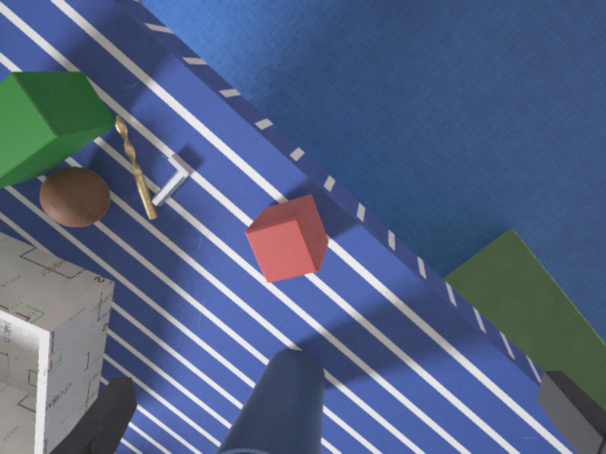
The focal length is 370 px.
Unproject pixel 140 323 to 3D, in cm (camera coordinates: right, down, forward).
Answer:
(-13.3, 7.9, 30.7)

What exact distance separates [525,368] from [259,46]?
950 millimetres

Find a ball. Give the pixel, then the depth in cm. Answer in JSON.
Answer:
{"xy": [75, 197], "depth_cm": 23.0}

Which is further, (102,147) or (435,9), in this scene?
(435,9)

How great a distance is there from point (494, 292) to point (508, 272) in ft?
0.199

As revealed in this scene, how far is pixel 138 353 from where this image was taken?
32.1cm

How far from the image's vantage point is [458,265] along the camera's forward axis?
108.8cm

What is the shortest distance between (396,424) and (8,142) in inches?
12.64

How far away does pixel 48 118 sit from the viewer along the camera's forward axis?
198 mm

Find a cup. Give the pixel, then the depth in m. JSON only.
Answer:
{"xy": [281, 409], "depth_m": 0.227}

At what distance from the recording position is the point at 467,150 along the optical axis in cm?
96.6

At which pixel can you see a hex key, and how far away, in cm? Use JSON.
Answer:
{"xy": [173, 181], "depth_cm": 24.3}

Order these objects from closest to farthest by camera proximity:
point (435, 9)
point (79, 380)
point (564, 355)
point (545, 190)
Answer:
point (79, 380), point (564, 355), point (435, 9), point (545, 190)

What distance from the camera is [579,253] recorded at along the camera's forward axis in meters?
1.006

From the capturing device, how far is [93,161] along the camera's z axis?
0.257 m

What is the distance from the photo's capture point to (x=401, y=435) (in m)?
0.296

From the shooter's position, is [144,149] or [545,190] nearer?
[144,149]

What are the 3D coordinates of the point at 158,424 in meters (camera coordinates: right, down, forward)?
(-0.136, 0.186, 0.352)

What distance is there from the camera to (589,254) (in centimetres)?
100.3

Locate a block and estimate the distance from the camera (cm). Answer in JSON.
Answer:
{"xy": [288, 239], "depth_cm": 20.3}

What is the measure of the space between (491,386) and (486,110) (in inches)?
32.88
